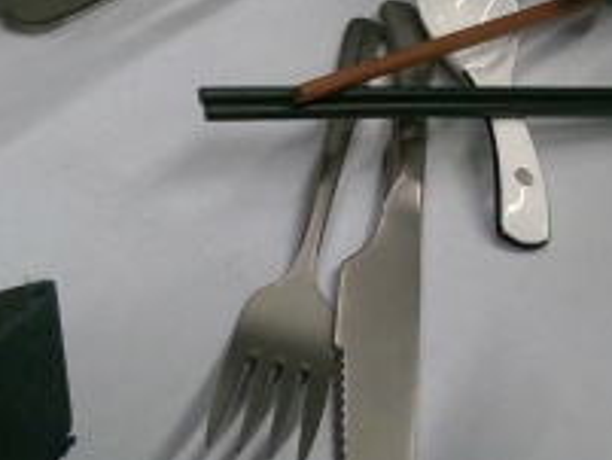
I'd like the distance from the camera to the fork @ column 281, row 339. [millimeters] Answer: Looks like 153 millimeters.
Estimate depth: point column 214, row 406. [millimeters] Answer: Maybe 140 millimeters.
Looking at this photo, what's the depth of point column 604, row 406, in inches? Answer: Looks like 6.1 inches.
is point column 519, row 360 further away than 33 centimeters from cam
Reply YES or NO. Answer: NO
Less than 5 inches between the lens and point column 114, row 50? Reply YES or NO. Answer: NO
